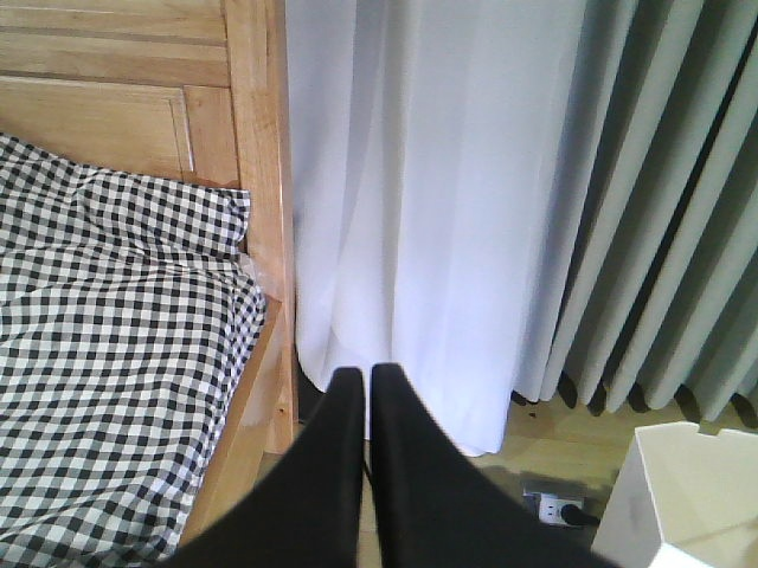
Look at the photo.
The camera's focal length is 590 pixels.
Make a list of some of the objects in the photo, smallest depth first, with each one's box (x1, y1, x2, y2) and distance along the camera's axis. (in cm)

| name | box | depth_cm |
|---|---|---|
| black white checkered bedsheet | [0, 135, 265, 567] | 69.2 |
| wooden bed frame | [0, 0, 296, 543] | 78.9 |
| white sheer curtain | [287, 0, 616, 453] | 90.3 |

